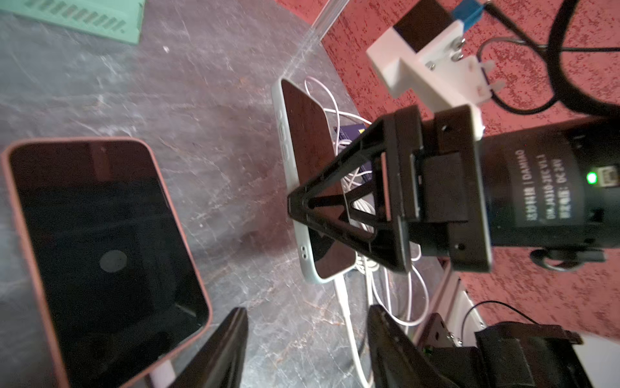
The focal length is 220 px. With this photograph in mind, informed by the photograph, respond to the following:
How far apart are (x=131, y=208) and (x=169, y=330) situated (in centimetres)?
8.2

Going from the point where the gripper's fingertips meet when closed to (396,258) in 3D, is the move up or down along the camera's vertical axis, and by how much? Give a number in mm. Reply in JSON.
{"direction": "up", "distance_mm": 23}

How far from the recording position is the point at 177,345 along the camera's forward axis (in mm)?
139

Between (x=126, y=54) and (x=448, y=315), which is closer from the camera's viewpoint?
(x=126, y=54)

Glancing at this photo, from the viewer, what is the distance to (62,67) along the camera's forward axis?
173 millimetres

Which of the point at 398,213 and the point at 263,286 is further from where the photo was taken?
the point at 263,286

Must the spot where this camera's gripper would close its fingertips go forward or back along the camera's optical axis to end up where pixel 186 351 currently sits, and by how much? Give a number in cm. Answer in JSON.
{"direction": "forward", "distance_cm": 4.9}

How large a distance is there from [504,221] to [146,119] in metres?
0.268

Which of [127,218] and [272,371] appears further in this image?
[272,371]

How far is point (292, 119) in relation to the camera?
0.171 meters

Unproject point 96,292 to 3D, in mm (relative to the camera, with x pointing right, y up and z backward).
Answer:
(-123, -55, -127)

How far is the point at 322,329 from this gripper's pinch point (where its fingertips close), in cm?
14.7

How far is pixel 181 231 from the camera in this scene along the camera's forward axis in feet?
0.548

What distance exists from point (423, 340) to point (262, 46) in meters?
0.522

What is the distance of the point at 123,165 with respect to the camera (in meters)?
0.164

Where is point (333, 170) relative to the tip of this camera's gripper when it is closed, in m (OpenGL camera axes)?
(0.015, 0.062, -0.032)

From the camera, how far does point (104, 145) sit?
0.161 meters

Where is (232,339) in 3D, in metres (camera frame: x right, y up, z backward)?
(-0.027, -0.049, -0.077)

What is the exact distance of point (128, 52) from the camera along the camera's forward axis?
0.217 meters

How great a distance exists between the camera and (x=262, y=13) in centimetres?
46.2

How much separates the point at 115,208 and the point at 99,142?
51mm

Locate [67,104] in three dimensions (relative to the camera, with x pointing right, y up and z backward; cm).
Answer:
(-18.2, 6.3, -16.5)

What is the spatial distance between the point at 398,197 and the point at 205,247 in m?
0.159

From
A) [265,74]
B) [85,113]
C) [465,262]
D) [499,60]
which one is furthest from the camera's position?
[499,60]

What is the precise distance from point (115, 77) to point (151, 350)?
215mm

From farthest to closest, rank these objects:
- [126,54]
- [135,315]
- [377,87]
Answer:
1. [377,87]
2. [126,54]
3. [135,315]

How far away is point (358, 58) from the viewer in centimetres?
64.7
